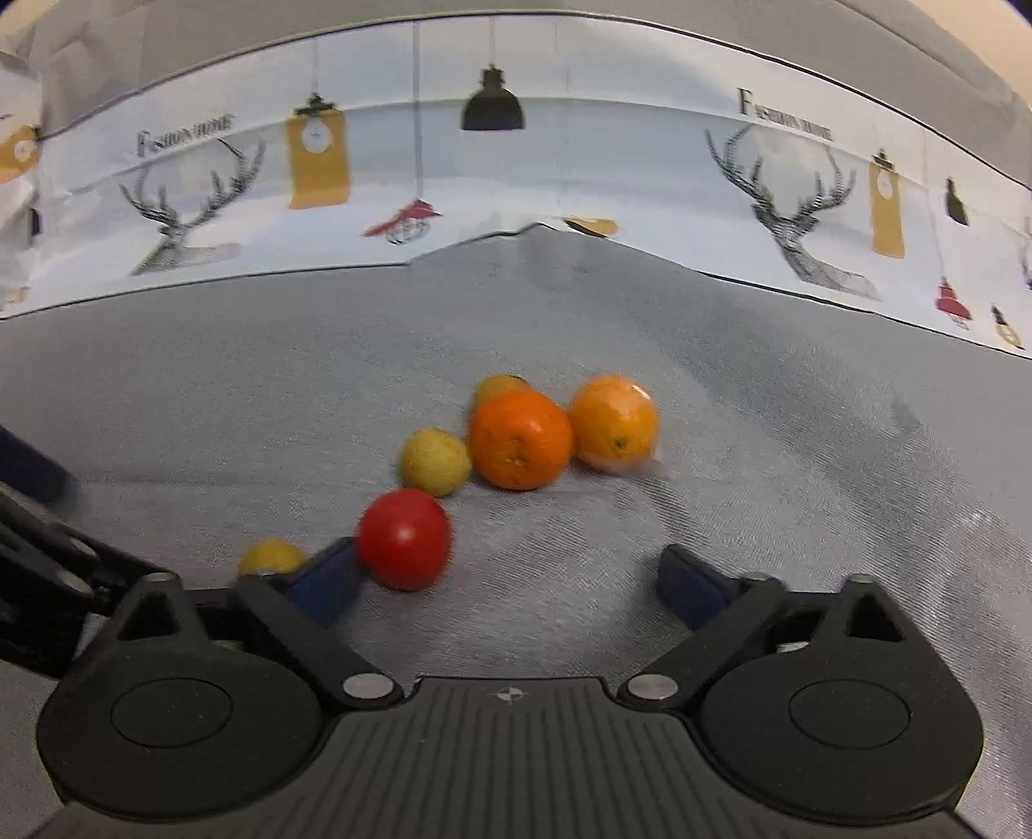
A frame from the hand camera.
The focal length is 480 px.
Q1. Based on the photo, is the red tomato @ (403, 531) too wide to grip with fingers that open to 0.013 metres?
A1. yes

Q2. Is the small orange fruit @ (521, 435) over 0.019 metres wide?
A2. yes

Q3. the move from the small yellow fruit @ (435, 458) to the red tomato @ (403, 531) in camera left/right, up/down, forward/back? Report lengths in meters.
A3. 0.004 metres to the left; 0.019 metres down; 0.032 metres back

